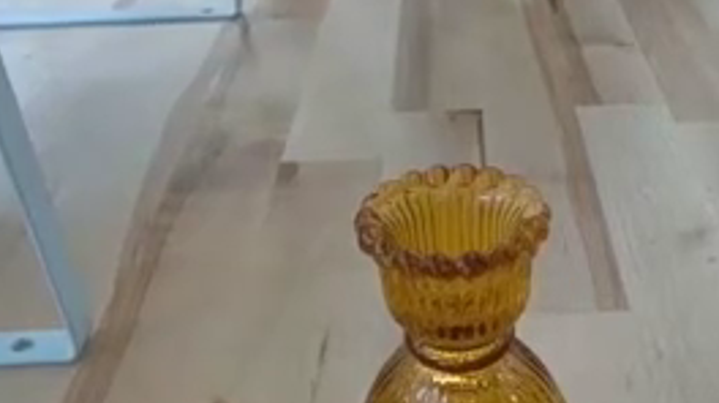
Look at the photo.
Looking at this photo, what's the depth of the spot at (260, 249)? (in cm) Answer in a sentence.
The photo places the spot at (260, 249) at a depth of 34.0 centimetres.
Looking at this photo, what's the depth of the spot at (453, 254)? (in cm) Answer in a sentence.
The photo places the spot at (453, 254) at a depth of 17.6 centimetres.
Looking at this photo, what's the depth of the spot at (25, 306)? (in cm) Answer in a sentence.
The photo places the spot at (25, 306) at a depth of 32.4 centimetres.
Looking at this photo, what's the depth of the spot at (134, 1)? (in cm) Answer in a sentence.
The photo places the spot at (134, 1) at a depth of 59.7 centimetres.
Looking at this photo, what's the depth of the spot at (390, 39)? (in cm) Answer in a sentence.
The photo places the spot at (390, 39) at a depth of 51.1 centimetres.
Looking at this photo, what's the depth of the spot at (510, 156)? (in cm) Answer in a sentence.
The photo places the spot at (510, 156) at a depth of 38.4 centimetres.
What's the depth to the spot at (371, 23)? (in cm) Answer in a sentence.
The distance between the lens and the spot at (371, 23) is 53.4 centimetres.
